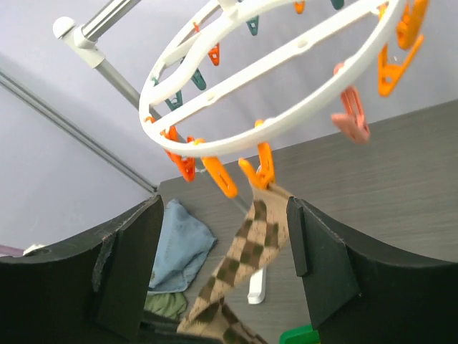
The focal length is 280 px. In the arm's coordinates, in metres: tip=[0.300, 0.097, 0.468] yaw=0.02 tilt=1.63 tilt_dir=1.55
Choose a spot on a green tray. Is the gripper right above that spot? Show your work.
Green tray: at (305, 331)
Where the gripper would land: below the picture
Gap right in the picture ≈ -0.104 m
Gap up in the picture ≈ 0.038 m
Picture right, in the arm's axes = (cos(yaw), sin(yaw)) = (cos(0.02), sin(0.02)) = (1.000, 0.020)
Picture up, in the arm's axes = (-sin(yaw), cos(yaw)) = (-0.020, 1.000)
Move = gap right × picture right + gap up × picture up = -0.104 × (1.000, 0.020) + 0.038 × (-0.020, 1.000) = (-0.105, 0.036) m
New position = tip + move = (0.300, 0.097) + (-0.105, 0.036) = (0.195, 0.133) m
Distance to move = √((-0.105)² + 0.036²) = 0.111 m
Lined up (within 0.02 m)? 0.111 ≥ 0.02, so no
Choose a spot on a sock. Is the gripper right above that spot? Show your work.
Sock: at (239, 259)
Where the gripper would land: below the picture
Gap right in the picture ≈ -0.050 m
Gap up in the picture ≈ 0.024 m
Picture right, in the arm's axes = (cos(yaw), sin(yaw)) = (cos(0.02), sin(0.02)) = (1.000, 0.020)
Picture up, in the arm's axes = (-sin(yaw), cos(yaw)) = (-0.020, 1.000)
Move = gap right × picture right + gap up × picture up = -0.050 × (1.000, 0.020) + 0.024 × (-0.020, 1.000) = (-0.050, 0.023) m
New position = tip + move = (0.300, 0.097) + (-0.050, 0.023) = (0.250, 0.120) m
Distance to move = √((-0.050)² + 0.023²) = 0.055 m
Lined up (within 0.02 m)? 0.055 ≥ 0.02, so no
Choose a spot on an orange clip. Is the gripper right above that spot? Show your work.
Orange clip: at (215, 168)
Where the gripper would land: below the picture
Gap right in the picture ≈ -0.052 m
Gap up in the picture ≈ 0.104 m
Picture right, in the arm's axes = (cos(yaw), sin(yaw)) = (cos(0.02), sin(0.02)) = (1.000, 0.020)
Picture up, in the arm's axes = (-sin(yaw), cos(yaw)) = (-0.020, 1.000)
Move = gap right × picture right + gap up × picture up = -0.052 × (1.000, 0.020) + 0.104 × (-0.020, 1.000) = (-0.054, 0.103) m
New position = tip + move = (0.300, 0.097) + (-0.054, 0.103) = (0.246, 0.200) m
Distance to move = √((-0.054)² + 0.103²) = 0.116 m
Lined up (within 0.02 m)? 0.116 ≥ 0.02, so no
